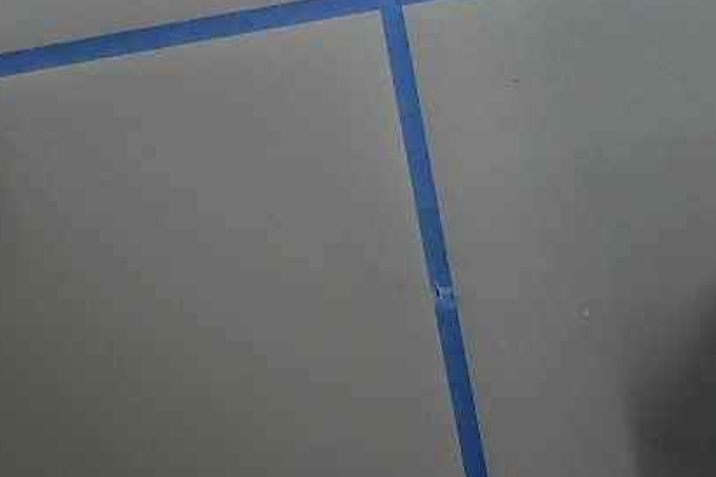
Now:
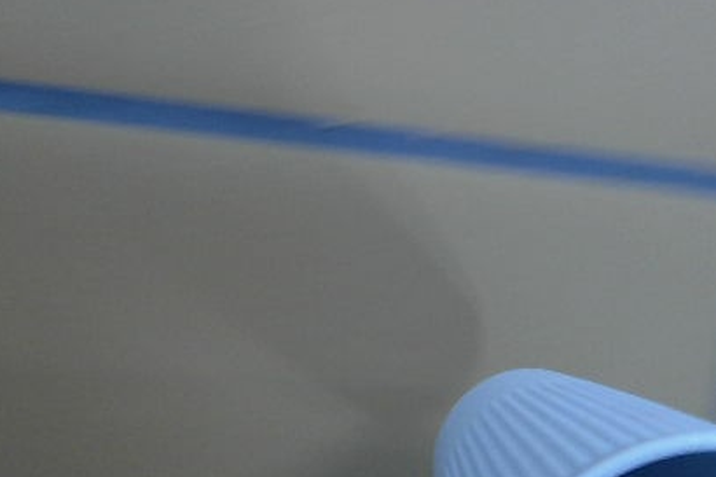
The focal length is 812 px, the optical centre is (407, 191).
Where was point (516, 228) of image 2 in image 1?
out of view
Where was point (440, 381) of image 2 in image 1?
out of view
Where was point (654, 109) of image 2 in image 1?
out of view
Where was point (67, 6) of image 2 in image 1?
out of view
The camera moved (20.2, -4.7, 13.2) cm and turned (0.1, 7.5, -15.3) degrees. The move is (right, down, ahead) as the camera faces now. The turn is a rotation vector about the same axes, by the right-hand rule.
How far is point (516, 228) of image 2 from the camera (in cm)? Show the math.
Match in image 1: out of view, so can't triangulate
Depth ~ 27.2 cm
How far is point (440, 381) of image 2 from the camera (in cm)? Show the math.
Match in image 1: out of view, so can't triangulate
Depth ~ 27.2 cm
